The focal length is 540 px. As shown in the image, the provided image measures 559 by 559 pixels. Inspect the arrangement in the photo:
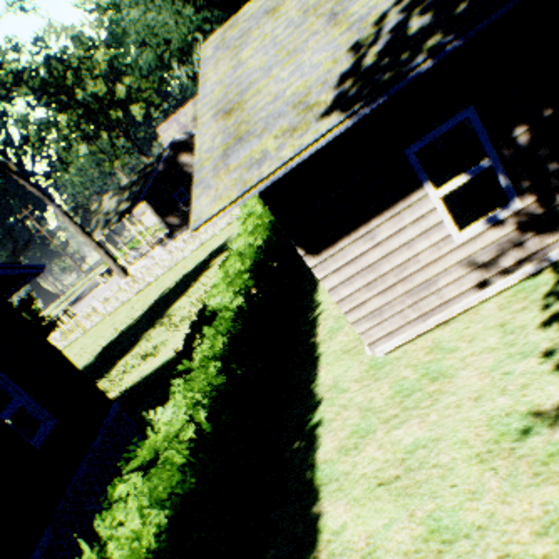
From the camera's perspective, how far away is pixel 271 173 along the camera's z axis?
683cm

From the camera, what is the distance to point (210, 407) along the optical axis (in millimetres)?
8151

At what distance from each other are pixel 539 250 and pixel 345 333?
414cm

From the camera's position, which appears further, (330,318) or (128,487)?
(330,318)

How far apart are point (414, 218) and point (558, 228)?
2.12 metres

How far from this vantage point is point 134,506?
20.5ft

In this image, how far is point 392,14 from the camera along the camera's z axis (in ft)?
24.2

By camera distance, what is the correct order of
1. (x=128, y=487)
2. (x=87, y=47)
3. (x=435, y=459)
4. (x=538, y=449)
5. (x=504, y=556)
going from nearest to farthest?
(x=504, y=556) < (x=538, y=449) < (x=435, y=459) < (x=128, y=487) < (x=87, y=47)

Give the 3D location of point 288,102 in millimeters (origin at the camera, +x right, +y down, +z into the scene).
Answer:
(164, -2276, 7752)

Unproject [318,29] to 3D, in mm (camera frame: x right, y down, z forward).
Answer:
(634, -3591, 8735)

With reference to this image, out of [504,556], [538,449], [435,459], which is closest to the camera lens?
[504,556]

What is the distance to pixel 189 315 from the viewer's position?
2194 cm

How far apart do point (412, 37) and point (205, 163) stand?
332 cm

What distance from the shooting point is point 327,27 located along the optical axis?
8.55m

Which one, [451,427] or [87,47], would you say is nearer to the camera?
[451,427]

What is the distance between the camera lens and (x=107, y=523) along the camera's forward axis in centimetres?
608

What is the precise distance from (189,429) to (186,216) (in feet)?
135

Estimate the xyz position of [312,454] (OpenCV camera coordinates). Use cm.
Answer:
(50, 268, 784)

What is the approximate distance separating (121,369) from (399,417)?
1702 centimetres

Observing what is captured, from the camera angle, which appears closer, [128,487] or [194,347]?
[128,487]

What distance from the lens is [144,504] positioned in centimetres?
589

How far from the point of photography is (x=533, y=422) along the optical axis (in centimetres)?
554

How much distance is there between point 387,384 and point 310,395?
1821 millimetres
